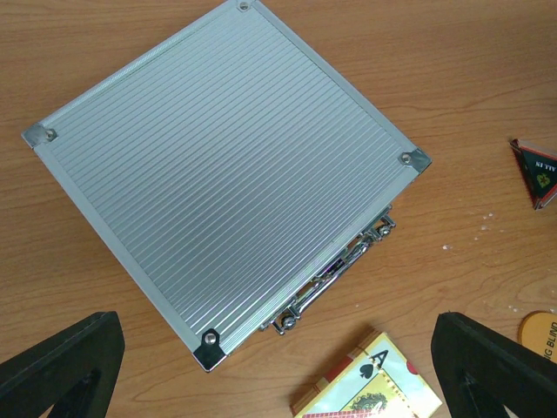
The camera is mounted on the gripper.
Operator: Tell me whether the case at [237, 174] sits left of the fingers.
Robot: Yes.
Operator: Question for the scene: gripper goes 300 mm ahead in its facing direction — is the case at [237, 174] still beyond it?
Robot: No.
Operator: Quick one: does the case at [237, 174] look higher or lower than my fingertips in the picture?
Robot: Higher.
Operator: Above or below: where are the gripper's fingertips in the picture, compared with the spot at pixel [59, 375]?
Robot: Above.
